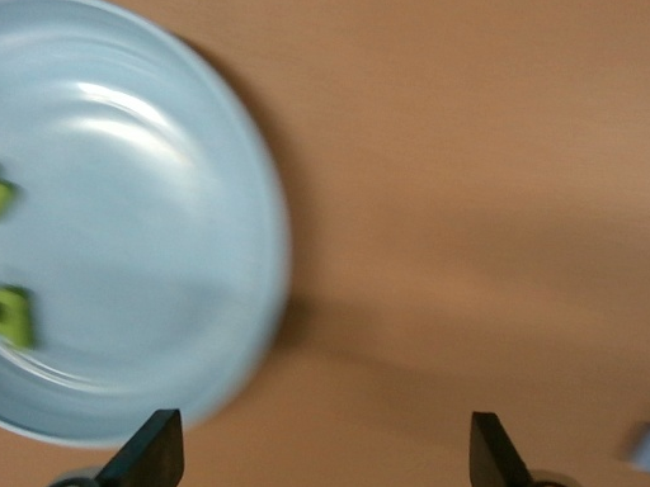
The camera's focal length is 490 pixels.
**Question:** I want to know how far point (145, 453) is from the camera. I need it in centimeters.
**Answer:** 12.7

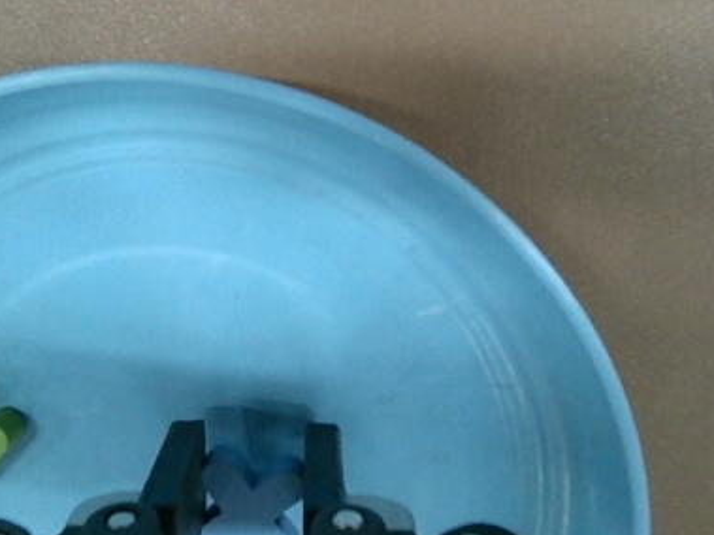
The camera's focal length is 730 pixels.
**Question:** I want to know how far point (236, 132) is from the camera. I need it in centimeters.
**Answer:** 14.1

